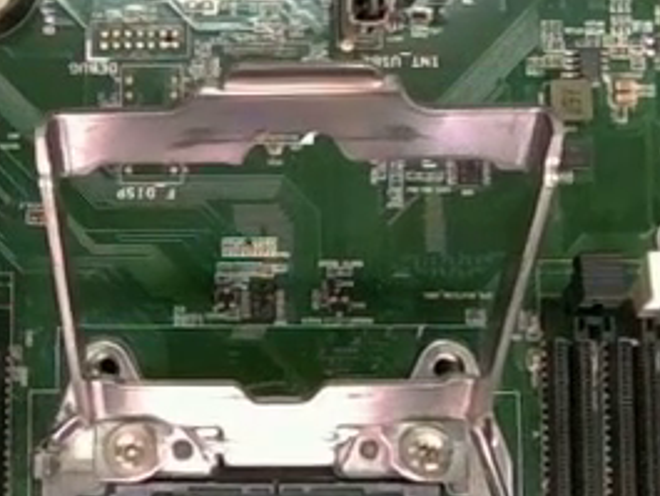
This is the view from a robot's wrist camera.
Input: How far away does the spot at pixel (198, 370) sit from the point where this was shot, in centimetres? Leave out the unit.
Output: 16.2
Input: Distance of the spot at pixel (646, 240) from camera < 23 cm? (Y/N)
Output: Y
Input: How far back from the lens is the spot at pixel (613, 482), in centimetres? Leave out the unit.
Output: 16.5
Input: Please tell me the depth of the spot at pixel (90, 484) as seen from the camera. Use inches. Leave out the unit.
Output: 6.2
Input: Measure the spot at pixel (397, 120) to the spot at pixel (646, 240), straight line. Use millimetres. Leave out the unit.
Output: 46
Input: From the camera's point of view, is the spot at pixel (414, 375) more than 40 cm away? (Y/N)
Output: N
